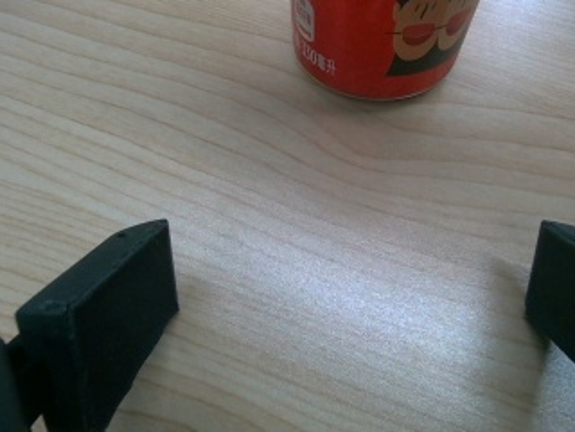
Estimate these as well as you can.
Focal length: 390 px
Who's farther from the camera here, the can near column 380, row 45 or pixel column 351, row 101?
That's pixel column 351, row 101.
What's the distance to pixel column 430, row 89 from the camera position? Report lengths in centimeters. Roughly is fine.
Pixel column 430, row 89 sits about 13 centimeters away.
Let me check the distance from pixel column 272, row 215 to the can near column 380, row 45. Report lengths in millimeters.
Around 56 millimeters, point to point.
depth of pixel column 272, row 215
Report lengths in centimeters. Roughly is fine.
It's roughly 11 centimeters from the lens.
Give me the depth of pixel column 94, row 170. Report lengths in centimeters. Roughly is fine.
12 centimeters or so.
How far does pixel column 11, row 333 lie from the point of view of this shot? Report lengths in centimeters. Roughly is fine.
Approximately 10 centimeters.
